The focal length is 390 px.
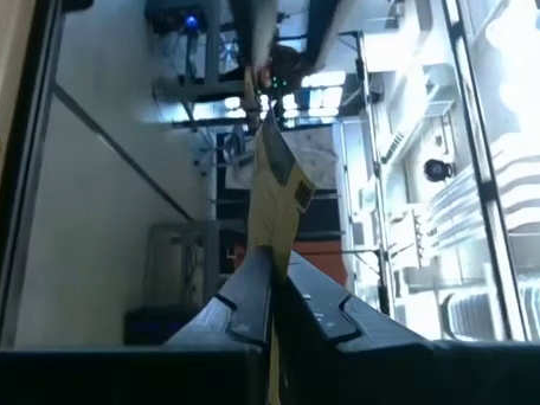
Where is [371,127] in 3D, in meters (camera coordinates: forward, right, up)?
(4.548, 1.161, 0.872)

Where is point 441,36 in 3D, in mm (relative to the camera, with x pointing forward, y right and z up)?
(3842, 1656, 1619)

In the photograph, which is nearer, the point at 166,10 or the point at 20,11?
the point at 20,11

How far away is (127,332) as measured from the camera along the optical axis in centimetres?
262.6

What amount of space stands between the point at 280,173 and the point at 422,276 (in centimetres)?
439.4

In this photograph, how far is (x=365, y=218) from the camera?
4539mm

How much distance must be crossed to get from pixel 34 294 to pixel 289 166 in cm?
193.6

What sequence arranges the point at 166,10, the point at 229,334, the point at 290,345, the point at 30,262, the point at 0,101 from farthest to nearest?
the point at 166,10, the point at 30,262, the point at 0,101, the point at 290,345, the point at 229,334

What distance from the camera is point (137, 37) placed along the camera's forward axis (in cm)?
298.7

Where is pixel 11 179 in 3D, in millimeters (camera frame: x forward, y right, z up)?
(366, -261, 23)

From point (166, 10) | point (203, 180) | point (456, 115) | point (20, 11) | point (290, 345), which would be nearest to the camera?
point (290, 345)

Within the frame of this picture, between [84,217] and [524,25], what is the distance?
3.081 m

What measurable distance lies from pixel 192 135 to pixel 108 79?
1.945m

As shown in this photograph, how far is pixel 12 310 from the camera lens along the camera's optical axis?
0.350m

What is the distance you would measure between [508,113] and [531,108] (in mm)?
234

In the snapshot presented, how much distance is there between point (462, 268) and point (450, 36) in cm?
208.2

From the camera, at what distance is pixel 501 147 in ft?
9.718

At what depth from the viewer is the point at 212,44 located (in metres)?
3.444

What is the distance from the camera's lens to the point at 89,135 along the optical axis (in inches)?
85.96

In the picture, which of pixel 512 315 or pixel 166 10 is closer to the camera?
pixel 512 315

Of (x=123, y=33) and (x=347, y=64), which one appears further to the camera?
(x=347, y=64)

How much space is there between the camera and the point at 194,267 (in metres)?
3.285

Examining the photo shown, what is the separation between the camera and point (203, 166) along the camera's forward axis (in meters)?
4.694
